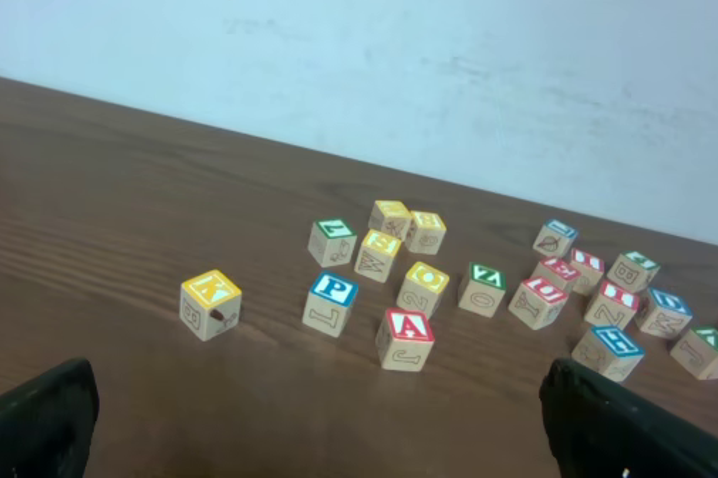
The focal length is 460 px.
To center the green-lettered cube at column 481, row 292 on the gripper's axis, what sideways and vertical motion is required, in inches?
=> 5 in right / 6 in down
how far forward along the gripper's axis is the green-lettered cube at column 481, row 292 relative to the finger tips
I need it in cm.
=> 24 cm
